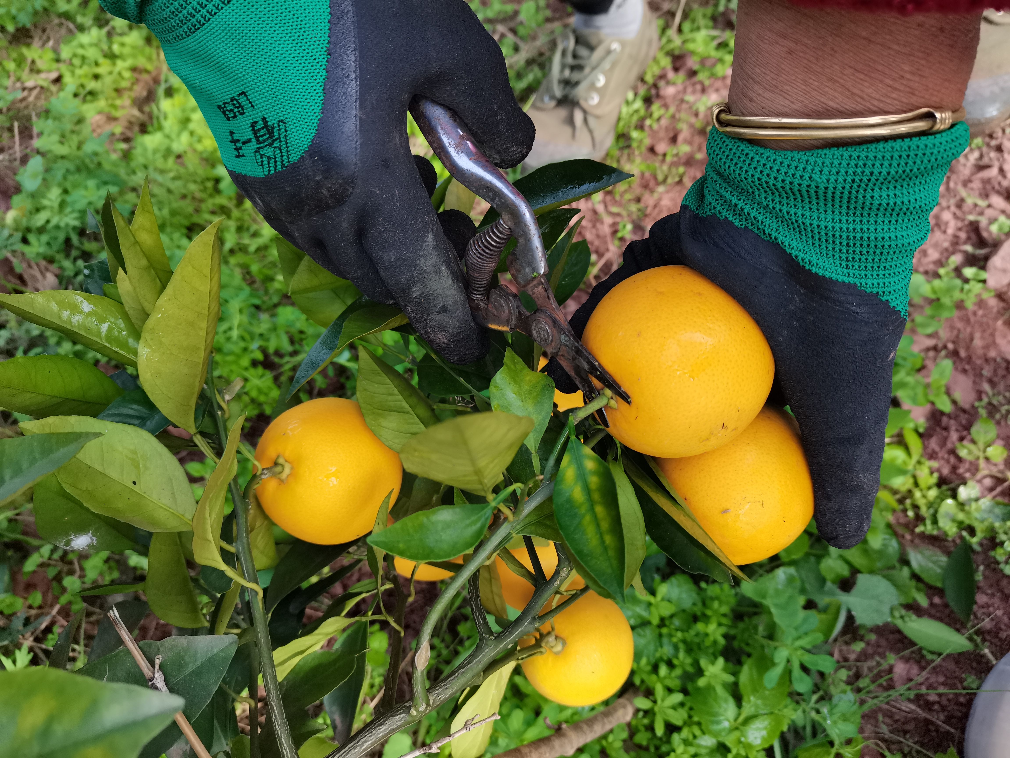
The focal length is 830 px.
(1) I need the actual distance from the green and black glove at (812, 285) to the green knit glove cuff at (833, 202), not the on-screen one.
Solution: 3.2 centimetres
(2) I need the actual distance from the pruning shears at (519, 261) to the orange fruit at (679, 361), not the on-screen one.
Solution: 6.8 centimetres
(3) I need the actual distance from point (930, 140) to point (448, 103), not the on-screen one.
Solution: 17.4 centimetres
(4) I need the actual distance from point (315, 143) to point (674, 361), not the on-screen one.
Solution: 14.2 centimetres
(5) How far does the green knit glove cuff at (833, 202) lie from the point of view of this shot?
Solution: 31.1 centimetres
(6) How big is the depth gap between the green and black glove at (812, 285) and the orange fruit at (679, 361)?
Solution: 4.6 centimetres
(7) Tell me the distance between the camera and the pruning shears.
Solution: 29.7 centimetres
